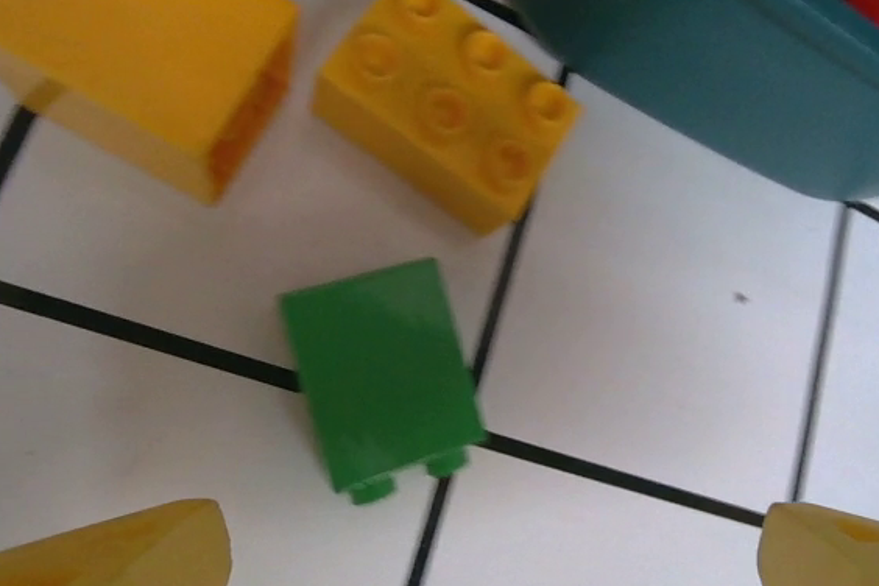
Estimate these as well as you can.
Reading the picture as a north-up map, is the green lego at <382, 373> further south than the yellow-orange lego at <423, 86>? Yes.
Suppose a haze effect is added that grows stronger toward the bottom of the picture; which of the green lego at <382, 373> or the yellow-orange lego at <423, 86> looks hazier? The green lego.
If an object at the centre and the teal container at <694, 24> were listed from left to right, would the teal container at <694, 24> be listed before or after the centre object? After.
